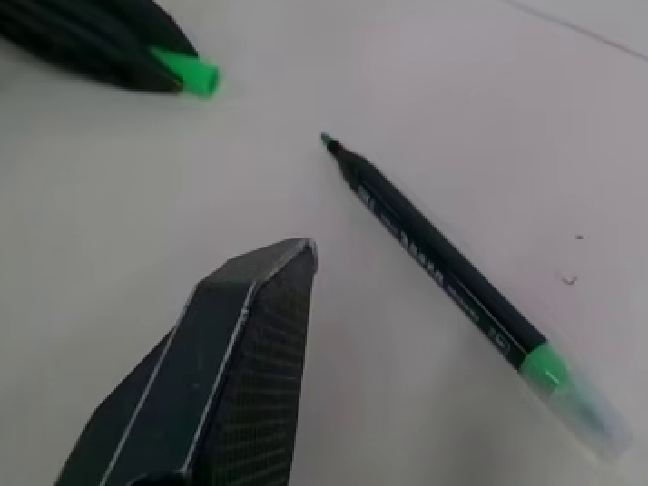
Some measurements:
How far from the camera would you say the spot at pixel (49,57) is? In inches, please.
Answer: 10.5
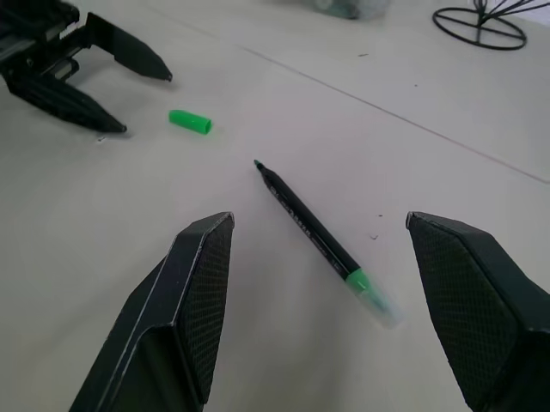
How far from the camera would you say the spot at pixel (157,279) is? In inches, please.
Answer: 2.6
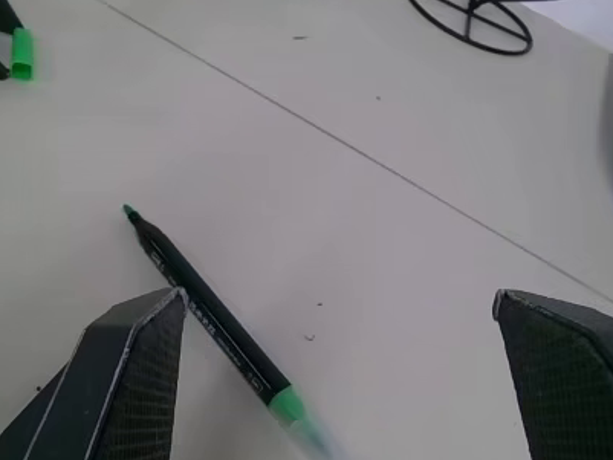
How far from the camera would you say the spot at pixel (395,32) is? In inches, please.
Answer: 18.7
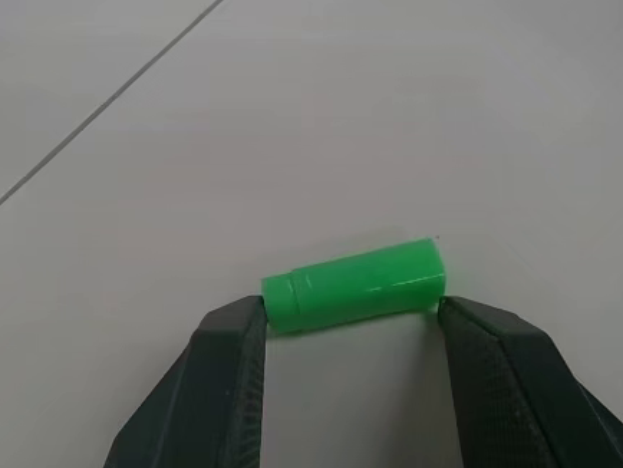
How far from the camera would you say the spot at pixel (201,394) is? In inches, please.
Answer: 2.9
